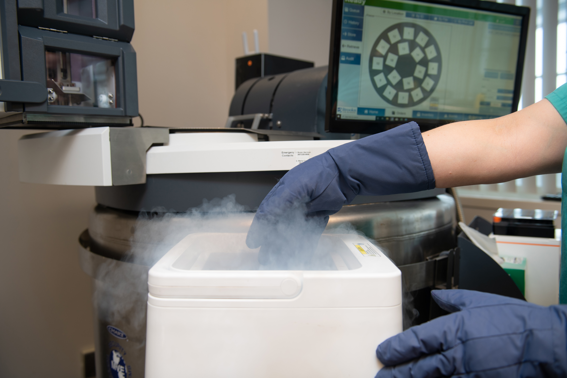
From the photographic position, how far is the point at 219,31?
5.52 ft

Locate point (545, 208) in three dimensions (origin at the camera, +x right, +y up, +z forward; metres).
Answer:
(1.05, -0.08, 1.38)

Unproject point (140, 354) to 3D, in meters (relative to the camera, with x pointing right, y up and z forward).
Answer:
(-0.25, -0.29, 0.60)

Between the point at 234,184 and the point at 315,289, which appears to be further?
the point at 234,184

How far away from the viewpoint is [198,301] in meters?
0.37

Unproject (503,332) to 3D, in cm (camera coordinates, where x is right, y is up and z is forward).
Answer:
(23, -15, 35)

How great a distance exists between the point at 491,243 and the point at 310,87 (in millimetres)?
597

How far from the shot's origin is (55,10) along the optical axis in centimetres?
52

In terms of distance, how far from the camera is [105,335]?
2.19 feet

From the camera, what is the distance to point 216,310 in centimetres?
37

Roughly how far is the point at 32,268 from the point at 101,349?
605 mm

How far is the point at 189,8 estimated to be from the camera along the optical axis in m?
1.51

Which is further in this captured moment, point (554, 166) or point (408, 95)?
point (408, 95)

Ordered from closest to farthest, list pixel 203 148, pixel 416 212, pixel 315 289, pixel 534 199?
pixel 315 289 → pixel 203 148 → pixel 416 212 → pixel 534 199

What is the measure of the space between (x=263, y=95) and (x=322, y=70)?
24cm

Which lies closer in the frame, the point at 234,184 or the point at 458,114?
the point at 234,184

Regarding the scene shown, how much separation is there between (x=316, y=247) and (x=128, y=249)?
1.14 ft

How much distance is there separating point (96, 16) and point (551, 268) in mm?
1067

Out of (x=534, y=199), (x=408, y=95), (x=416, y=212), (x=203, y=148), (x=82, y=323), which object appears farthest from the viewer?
(x=534, y=199)

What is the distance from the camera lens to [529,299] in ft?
2.66

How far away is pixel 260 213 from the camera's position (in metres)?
0.48

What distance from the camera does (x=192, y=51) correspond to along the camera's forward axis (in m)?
1.56

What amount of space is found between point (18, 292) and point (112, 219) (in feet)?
2.33
